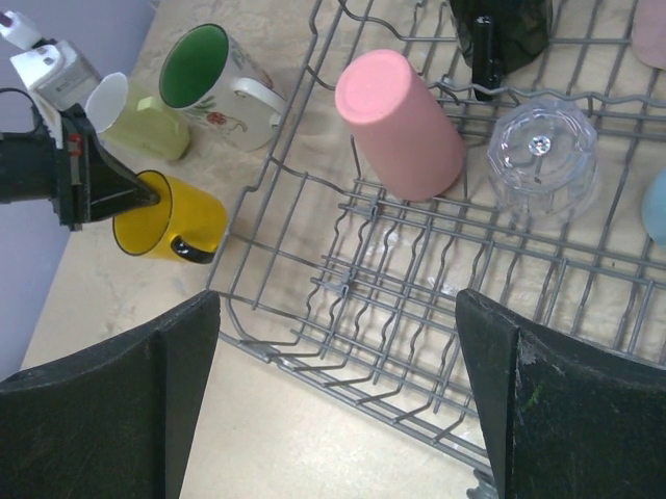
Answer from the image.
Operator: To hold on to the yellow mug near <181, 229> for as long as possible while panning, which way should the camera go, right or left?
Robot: Left
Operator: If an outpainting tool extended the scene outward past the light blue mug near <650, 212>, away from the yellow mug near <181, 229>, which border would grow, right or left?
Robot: Right
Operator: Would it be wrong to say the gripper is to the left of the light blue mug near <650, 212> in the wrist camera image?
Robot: No
